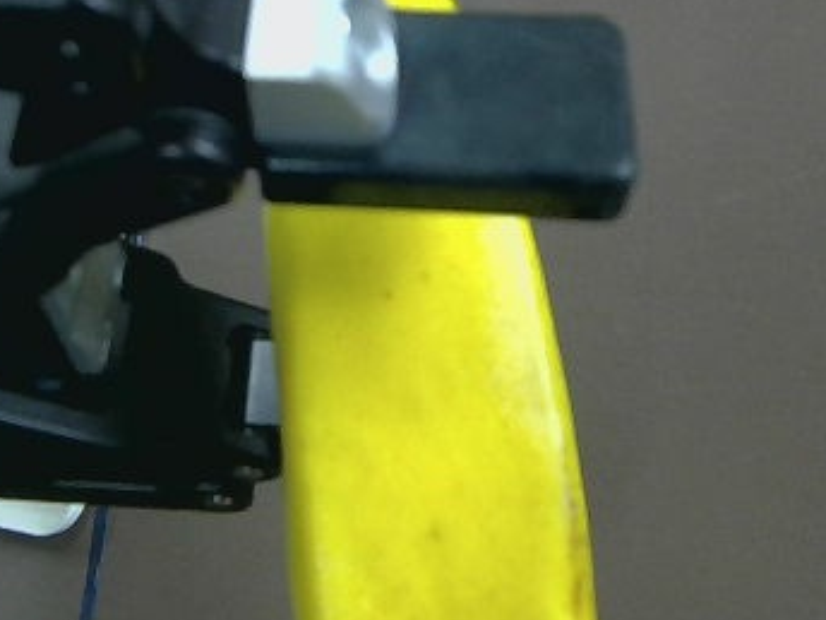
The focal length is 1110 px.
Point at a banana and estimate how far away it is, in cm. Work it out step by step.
Position in the image: (440, 561)
Edges: (286, 481), (576, 461)
Size in the image = √((576 − 286)² + (481 − 461)²) = 291 px
Actual size ≈ 3.5 cm
Depth = focal length × actual size / size in the image = 1110 × 3.5 / 291 = 13.4 cm
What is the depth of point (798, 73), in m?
0.39
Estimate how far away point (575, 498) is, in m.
0.13
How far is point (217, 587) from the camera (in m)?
0.51
